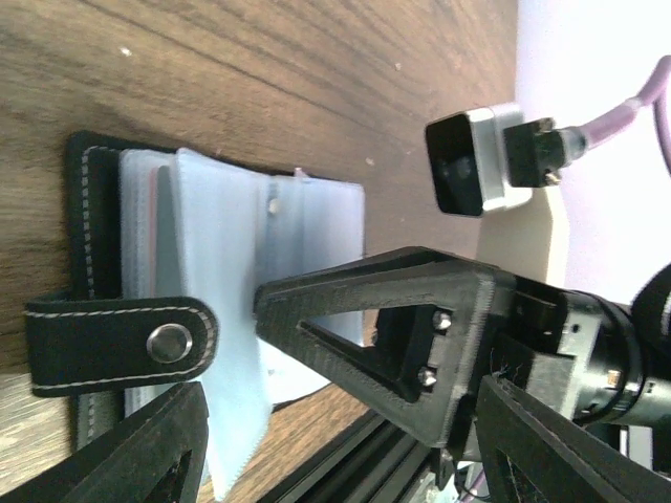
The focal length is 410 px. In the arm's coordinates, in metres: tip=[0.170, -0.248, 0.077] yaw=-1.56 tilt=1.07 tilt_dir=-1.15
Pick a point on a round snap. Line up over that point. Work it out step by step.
Round snap: at (169, 343)
Going straight down, the gripper lands at: (154, 355)
Offset right in the picture ≈ -0.016 m, after correcting for the viewing angle (in raw pixels, the point is right of the landing spot)
Offset up in the picture ≈ 0.013 m
Picture right, in the arm's axes = (cos(yaw), sin(yaw)) = (cos(-1.56), sin(-1.56)) = (0.011, -1.000)
Picture up, in the arm's axes = (-sin(yaw), cos(yaw)) = (1.000, 0.011)
Move = offset right * picture right + offset up * picture up = -0.016 * (0.011, -1.000) + 0.013 * (1.000, 0.011) = (0.013, 0.016) m
Target = tip + move = (0.170, -0.248) + (0.013, 0.016) = (0.183, -0.232) m
Length of the move = sqrt(0.013^2 + 0.016^2) = 0.021 m
Already lined up (within 0.02 m)? 0.021 >= 0.02, so no
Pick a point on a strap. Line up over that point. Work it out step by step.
Strap: at (89, 346)
Going straight down, the gripper lands at: (154, 355)
Offset right in the picture ≈ -0.031 m
Offset up in the picture ≈ 0.014 m
Picture right, in the arm's axes = (cos(yaw), sin(yaw)) = (cos(-1.56), sin(-1.56)) = (0.011, -1.000)
Picture up, in the arm's axes = (-sin(yaw), cos(yaw)) = (1.000, 0.011)
Move = offset right * picture right + offset up * picture up = -0.031 * (0.011, -1.000) + 0.014 * (1.000, 0.011) = (0.014, 0.031) m
Target = tip + move = (0.170, -0.248) + (0.014, 0.031) = (0.184, -0.217) m
Length of the move = sqrt(0.014^2 + 0.031^2) = 0.034 m
Already lined up (within 0.02 m)? 0.034 >= 0.02, so no
